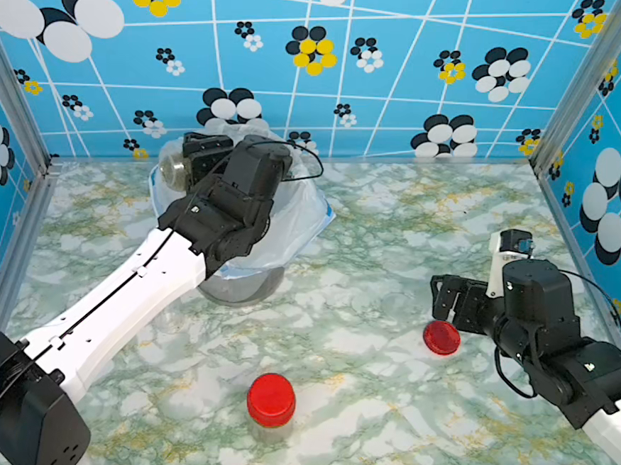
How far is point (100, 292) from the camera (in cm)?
49.0
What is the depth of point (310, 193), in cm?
84.4
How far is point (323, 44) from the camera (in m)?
1.04
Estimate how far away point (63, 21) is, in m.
0.99
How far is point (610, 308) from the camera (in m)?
1.03
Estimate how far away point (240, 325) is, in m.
0.96
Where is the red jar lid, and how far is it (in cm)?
(443, 339), 92.9 cm
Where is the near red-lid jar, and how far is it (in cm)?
(271, 399), 75.3 cm
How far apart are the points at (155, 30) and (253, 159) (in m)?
0.56
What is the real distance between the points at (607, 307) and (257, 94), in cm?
83.0
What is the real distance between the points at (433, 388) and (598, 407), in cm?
41.3
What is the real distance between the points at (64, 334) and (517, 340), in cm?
49.4
